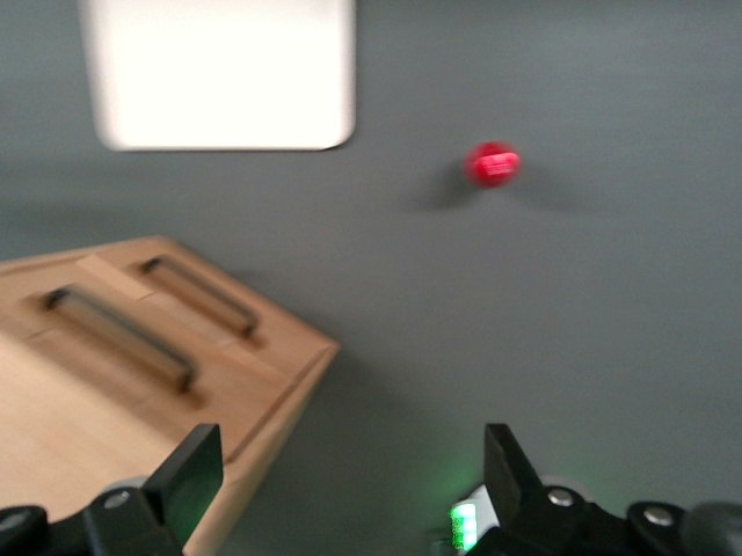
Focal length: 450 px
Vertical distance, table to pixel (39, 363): 34.5 centimetres
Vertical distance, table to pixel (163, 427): 33.2 centimetres
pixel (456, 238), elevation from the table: 0.0 centimetres
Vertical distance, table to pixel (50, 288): 26.1 centimetres
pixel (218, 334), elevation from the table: 16.5 centimetres
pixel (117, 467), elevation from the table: 35.5 centimetres
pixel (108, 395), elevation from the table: 33.3 centimetres
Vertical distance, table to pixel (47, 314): 29.4 centimetres
